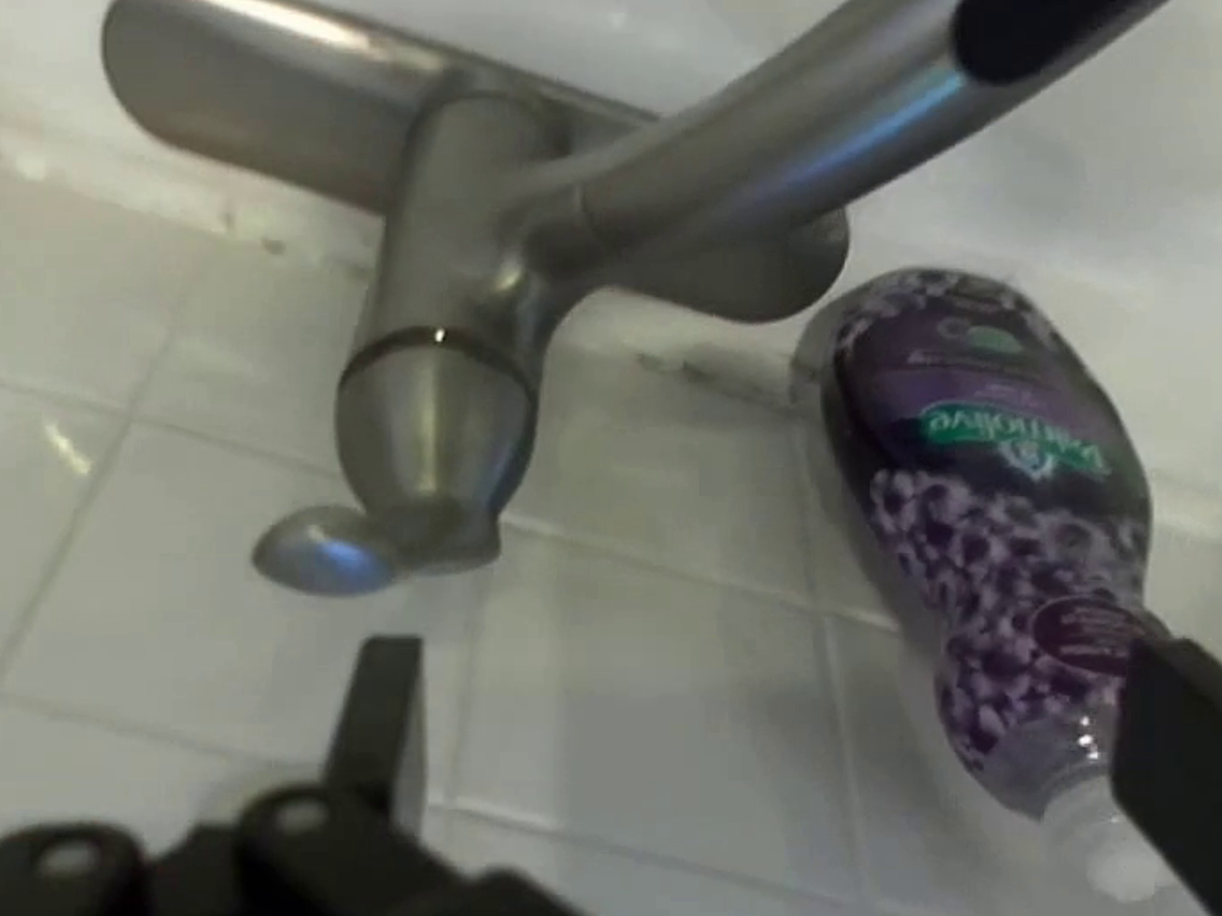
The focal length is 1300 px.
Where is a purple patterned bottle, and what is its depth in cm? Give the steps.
Position in the image: (998, 488)
Opposite edges: (907, 629), (1151, 532)
Apparent span = √((1151 − 907)² + (629 − 532)²) = 263 px
True span ≈ 8.2 cm
Depth = focal length × true span ÷ apparent span = 1300 × 8.2 ÷ 263 = 40.5 cm
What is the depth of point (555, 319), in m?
0.338
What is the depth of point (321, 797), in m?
0.119
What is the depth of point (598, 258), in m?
0.303
